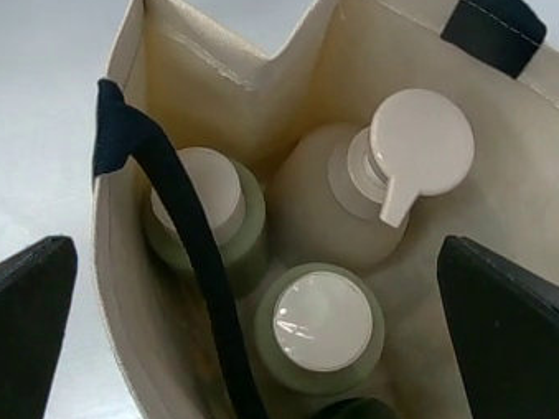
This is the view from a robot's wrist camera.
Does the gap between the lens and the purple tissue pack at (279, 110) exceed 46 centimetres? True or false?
I don't see any purple tissue pack in this image.

Can you see the beige pump bottle? True or false?
true

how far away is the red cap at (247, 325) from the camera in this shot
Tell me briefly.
I can't spot any red cap.

From the camera's point of view, which is nearer: pixel (299, 149) or pixel (42, 370)? Tell me briefly.
It's pixel (42, 370).

